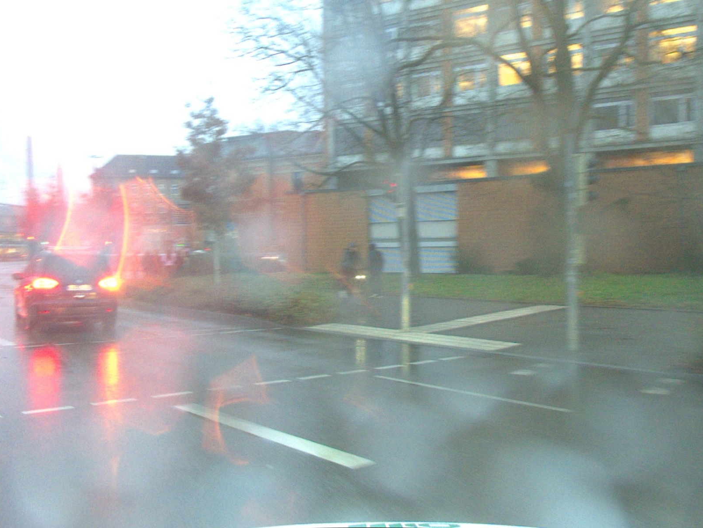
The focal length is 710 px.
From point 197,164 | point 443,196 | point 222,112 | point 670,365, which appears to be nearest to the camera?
point 670,365

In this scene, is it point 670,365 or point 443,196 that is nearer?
point 670,365

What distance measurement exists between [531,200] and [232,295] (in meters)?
20.6

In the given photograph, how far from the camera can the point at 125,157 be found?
36906 millimetres

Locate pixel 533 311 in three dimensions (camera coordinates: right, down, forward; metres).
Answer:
(4.49, 1.11, 17.44)

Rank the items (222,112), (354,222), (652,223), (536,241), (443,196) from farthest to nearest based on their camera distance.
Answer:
(354,222) > (443,196) > (536,241) > (652,223) > (222,112)

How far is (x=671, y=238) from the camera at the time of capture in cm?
3199

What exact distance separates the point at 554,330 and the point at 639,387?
17.6 ft

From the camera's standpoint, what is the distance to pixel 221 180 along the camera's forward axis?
21.5 meters

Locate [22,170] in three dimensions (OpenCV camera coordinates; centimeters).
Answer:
(-1618, -439, 3524)

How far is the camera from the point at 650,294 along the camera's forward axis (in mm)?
19623

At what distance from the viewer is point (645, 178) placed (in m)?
32.5

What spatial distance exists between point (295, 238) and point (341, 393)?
36631 mm

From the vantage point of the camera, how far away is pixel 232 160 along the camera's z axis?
21.4m

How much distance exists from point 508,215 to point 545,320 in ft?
70.1

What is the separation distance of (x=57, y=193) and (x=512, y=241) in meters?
25.9

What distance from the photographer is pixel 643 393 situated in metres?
8.39

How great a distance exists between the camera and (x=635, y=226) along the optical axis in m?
32.7

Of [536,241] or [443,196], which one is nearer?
[536,241]

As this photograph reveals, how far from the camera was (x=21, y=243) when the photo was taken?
117 feet

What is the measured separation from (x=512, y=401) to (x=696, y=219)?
77.1 ft

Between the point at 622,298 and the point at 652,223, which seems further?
the point at 652,223

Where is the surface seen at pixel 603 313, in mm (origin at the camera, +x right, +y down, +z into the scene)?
(5900, 1088, 16460)
